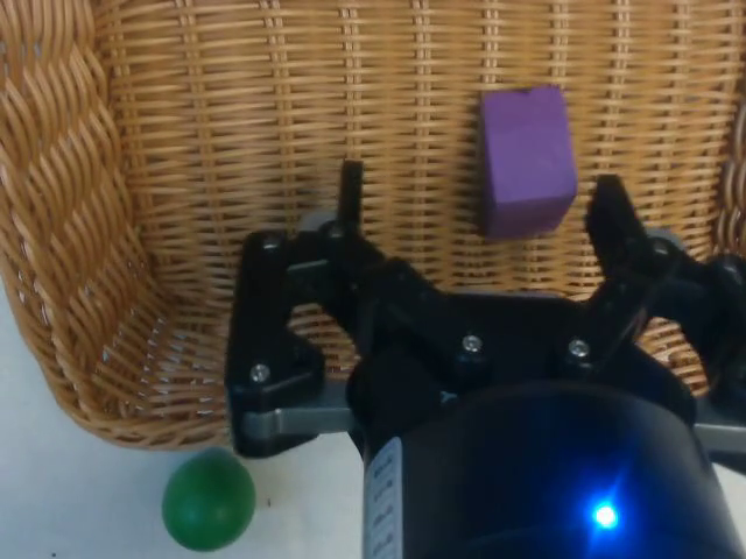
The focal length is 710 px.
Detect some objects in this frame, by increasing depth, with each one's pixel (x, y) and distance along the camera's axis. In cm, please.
purple block: [530, 185], 25.6 cm
brown wicker basket: [141, 141], 26.1 cm
green ball: [209, 502], 31.6 cm

